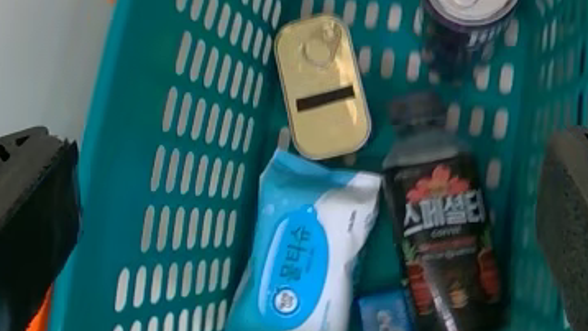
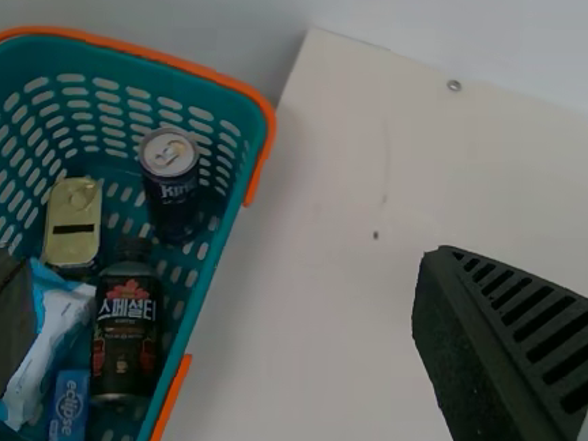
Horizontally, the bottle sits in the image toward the left.
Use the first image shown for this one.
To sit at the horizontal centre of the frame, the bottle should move left.
